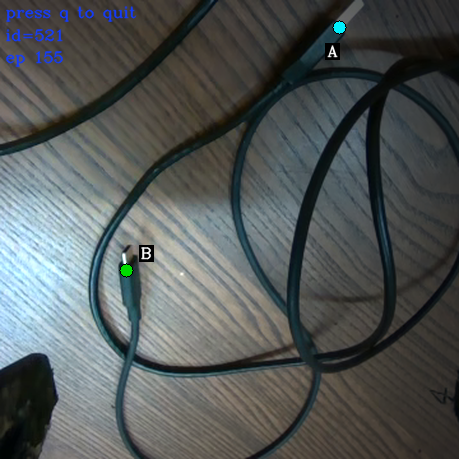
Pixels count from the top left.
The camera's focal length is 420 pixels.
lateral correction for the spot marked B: left
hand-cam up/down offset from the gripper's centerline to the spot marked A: up by 7.2 cm
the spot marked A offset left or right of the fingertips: right by 3.2 cm
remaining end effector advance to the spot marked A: 10.7 cm
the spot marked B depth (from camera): 20.0 cm
